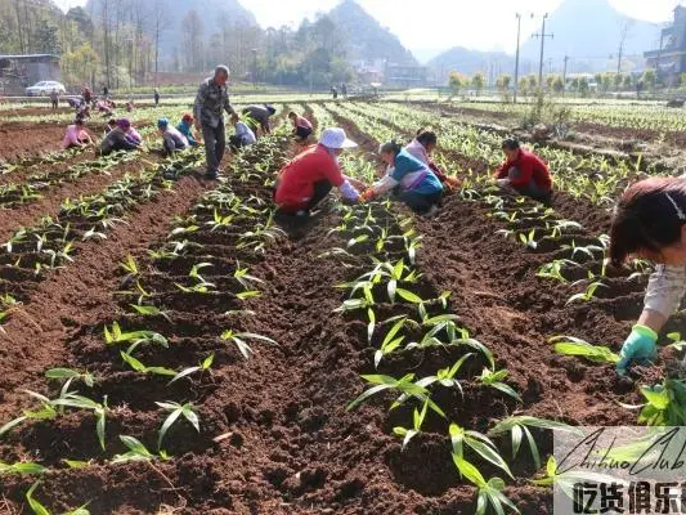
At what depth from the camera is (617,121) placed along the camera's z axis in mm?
24067

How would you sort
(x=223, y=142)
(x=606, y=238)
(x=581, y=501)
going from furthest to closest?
(x=223, y=142) > (x=606, y=238) > (x=581, y=501)

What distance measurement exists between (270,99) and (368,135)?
118 feet

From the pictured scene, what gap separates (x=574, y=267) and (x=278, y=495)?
3.34 meters

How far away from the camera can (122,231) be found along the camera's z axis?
6.63m

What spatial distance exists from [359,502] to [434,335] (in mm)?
1396

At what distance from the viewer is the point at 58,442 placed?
9.74ft

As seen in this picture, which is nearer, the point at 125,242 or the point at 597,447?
the point at 597,447

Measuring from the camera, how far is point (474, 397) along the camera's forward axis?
3126mm

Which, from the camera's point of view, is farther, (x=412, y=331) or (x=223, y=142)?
(x=223, y=142)

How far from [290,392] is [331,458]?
76 cm

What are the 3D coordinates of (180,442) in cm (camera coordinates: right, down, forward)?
(-79, 90, 301)

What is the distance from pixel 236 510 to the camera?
2.62 metres

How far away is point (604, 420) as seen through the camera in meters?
2.96

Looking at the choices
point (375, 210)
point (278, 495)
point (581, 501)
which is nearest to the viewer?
point (581, 501)

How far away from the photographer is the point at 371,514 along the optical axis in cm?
248

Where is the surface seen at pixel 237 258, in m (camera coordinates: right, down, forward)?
(-0.95, 0.01, 5.57)

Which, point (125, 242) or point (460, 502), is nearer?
point (460, 502)

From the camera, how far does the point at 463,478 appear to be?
8.73ft

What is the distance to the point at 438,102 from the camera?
4521 cm

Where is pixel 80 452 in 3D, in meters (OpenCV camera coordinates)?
(-1.25, 0.93, 2.92)

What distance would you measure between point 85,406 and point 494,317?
2741mm

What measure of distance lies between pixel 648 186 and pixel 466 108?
1354 inches
